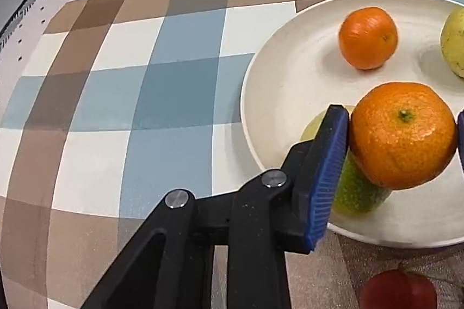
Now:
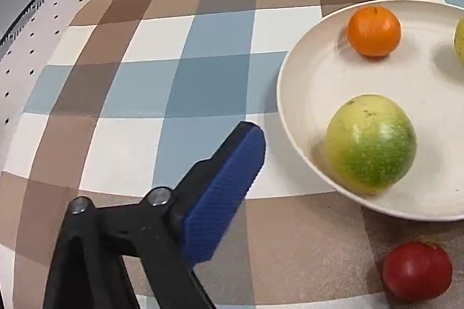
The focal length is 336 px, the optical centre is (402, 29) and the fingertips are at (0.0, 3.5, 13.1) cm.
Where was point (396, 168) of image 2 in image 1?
[376, 190]
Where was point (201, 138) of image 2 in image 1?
[170, 151]
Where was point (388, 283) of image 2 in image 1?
out of view
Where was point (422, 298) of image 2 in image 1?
out of view
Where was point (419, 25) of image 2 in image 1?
[402, 20]
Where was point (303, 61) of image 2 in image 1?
[271, 64]
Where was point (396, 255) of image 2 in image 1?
[374, 283]
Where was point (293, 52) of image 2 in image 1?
[260, 54]
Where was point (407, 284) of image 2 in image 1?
out of view
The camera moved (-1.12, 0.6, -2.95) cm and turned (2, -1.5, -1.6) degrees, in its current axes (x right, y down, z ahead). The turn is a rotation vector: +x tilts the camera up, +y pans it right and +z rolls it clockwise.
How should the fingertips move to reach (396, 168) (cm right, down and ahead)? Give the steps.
Same point in image 1: (376, 190)
Lens distortion: too large to triangulate
Depth ≈ 18.6 cm
Right of the camera ≈ -0.4 cm
Down from the camera ≈ 8.2 cm
Offset = (right, down, depth) - fingertips = (-0.4, 8.2, 18.6) - (0.0, 3.5, 13.1) = (-0.4, 4.7, 5.5) cm
Would closing now pinch that exact spot? no
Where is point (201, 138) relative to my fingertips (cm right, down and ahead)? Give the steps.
Same point in image 1: (170, 151)
Lens distortion: too large to triangulate
Depth ≈ 22.1 cm
Right of the camera ≈ -16.0 cm
Down from the camera ≈ 8.6 cm
Offset = (right, down, depth) - fingertips = (-16.0, 8.6, 22.1) - (0.0, 3.5, 13.1) = (-16.0, 5.1, 9.0) cm
Would closing now pinch that exact spot? no
